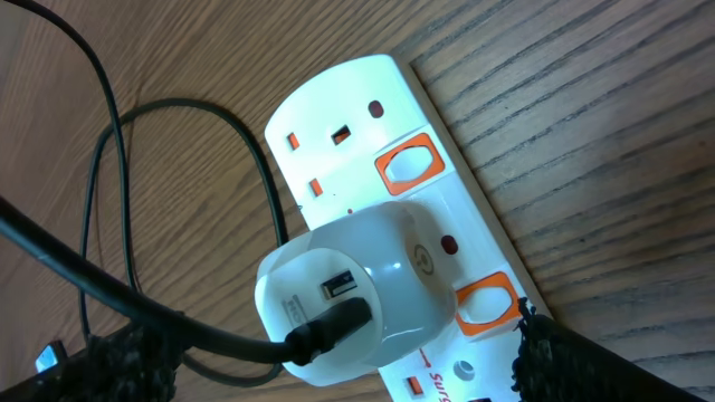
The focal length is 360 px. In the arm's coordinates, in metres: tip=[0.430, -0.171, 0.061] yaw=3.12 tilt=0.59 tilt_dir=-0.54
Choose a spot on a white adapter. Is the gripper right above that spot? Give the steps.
White adapter: pixel (361, 257)
Spot straight below the gripper: (353, 332)
Offset right in the image ≈ -0.004 m
Offset up in the image ≈ 0.017 m
Image right, in the arm's axes = (cos(yaw), sin(yaw)) = (cos(3.12), sin(3.12)) = (-1.000, 0.022)
Image up, in the arm's axes = (-sin(yaw), cos(yaw)) = (-0.022, -1.000)
Move = offset right × image right + offset up × image up = -0.004 × (-1.000, 0.022) + 0.017 × (-0.022, -1.000) = (0.004, -0.017) m
Target = tip + move = (0.430, -0.171) + (0.004, -0.017) = (0.434, -0.188) m
Distance to move = √(0.004² + (-0.017)²) = 0.017 m
Lined up (within 0.02 m)? 0.017 < 0.02, so yes
